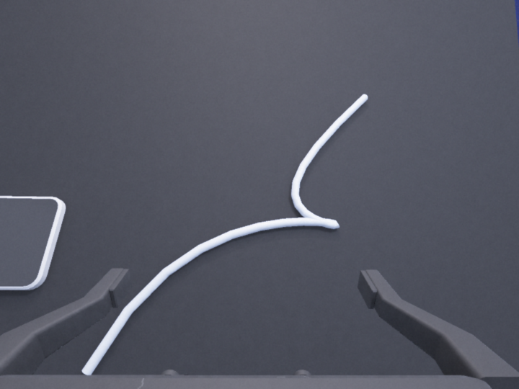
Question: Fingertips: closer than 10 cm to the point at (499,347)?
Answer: No

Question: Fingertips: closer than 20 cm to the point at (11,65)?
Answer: No

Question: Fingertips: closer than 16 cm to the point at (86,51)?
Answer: No

